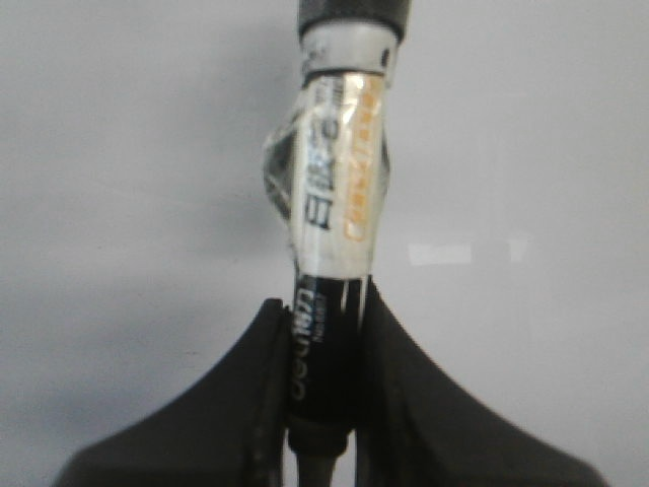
> Tell me how far into the scene the surface at column 399, row 174 sits, measured from the camera. I need it in centimetres. A rough figure will do.
19
> depth of the surface at column 89, row 324
I need it in centimetres. A rough figure will do.
22
> Estimate the camera's range to the surface at column 270, row 123. I need it in centimetres. A rough figure will do.
17
> how far between the surface at column 270, row 123 and the surface at column 261, row 235
I need it in centimetres. A rough figure will do.
5
> Check the photo: how much farther is the surface at column 596, row 322 than the surface at column 455, row 209 in centimetres? A rough figure will do.
4
> From where this photo was taken, how far away is the surface at column 496, row 170 in centimetres? A rough figure will do.
19
> Estimate how far from the lens the surface at column 261, row 235 is. I need it in centimetres. A rough figure will do.
20
